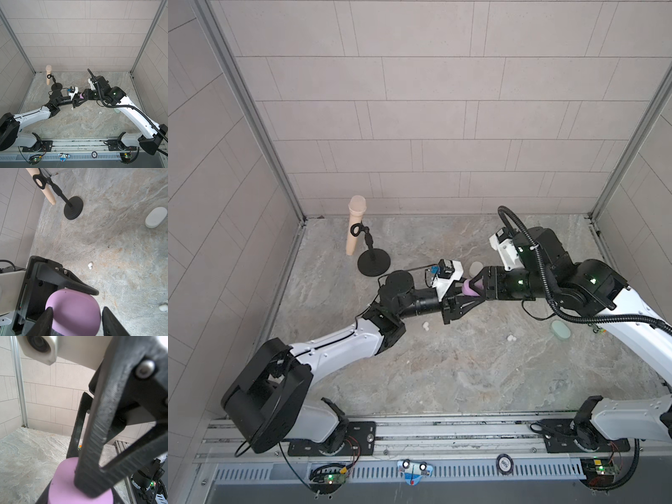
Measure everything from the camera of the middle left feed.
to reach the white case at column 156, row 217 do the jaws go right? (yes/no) Yes.
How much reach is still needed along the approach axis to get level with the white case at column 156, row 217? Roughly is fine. Moving straight along its axis, the tool tip reaches the level of the white case at column 156, row 217 after 10 in.
